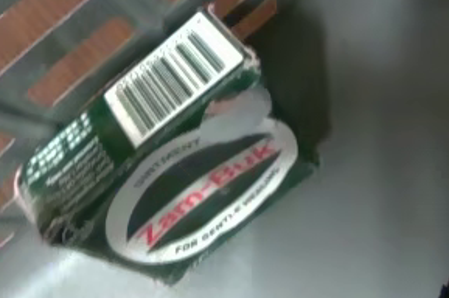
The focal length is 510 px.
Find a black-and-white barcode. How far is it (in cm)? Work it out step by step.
Position in the image: (196, 56)
Opposite edges: (119, 120), (223, 35)
Apparent span = √((223 - 119)² + (120 - 35)²) = 134 px
Real span ≈ 2.9 cm
Distance from the camera = focal length × real span / apparent span = 510 × 2.9 / 134 = 11.0 cm
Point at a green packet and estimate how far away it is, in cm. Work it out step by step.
Position in the image: (179, 155)
Opposite edges: (69, 246), (263, 84)
Apparent span = √((263 - 69)² + (246 - 84)²) = 253 px
Real span ≈ 5.8 cm
Distance from the camera = focal length × real span / apparent span = 510 × 5.8 / 253 = 11.7 cm
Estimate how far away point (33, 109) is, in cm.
10.4
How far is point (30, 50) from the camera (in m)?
0.088
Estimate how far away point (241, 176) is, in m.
0.134
